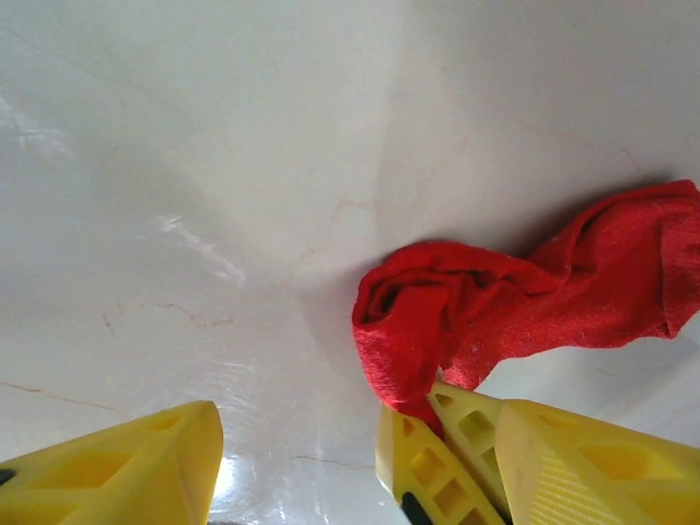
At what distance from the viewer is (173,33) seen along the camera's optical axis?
84 mm

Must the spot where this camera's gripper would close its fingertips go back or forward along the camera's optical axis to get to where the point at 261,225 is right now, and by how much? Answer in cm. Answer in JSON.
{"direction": "forward", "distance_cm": 2.5}

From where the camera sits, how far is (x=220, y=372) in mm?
151

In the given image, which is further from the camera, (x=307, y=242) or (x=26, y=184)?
(x=307, y=242)

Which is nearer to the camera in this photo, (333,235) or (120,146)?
(120,146)

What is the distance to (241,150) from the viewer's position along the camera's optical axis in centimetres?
10.3

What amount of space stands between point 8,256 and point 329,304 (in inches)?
3.50

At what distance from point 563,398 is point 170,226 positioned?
0.267m

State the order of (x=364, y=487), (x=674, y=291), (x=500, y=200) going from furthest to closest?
(x=364, y=487), (x=674, y=291), (x=500, y=200)

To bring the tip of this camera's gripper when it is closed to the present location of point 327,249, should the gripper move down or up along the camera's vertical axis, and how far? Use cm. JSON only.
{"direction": "up", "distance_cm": 3.9}

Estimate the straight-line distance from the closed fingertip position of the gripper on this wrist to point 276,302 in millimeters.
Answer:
56

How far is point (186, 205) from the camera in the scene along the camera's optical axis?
10.7 centimetres

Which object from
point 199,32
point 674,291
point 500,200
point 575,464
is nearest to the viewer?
point 575,464

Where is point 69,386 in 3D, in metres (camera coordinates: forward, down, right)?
(0.133, 0.039, -0.088)

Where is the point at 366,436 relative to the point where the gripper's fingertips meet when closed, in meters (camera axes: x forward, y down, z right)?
(0.126, 0.055, 0.007)

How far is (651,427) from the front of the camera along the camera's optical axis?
0.395 m

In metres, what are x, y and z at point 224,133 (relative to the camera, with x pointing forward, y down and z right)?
(0.099, -0.030, -0.029)

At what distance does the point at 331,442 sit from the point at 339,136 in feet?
0.519

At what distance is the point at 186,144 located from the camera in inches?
3.86

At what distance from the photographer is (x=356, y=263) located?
0.456 ft

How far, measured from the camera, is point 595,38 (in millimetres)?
115

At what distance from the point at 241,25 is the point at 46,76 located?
38 mm

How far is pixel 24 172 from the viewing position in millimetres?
91

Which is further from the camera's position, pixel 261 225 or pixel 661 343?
pixel 661 343

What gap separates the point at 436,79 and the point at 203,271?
0.081 metres

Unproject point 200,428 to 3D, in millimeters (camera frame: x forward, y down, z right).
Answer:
(83, 32, -29)

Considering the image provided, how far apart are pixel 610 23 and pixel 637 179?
6.8cm
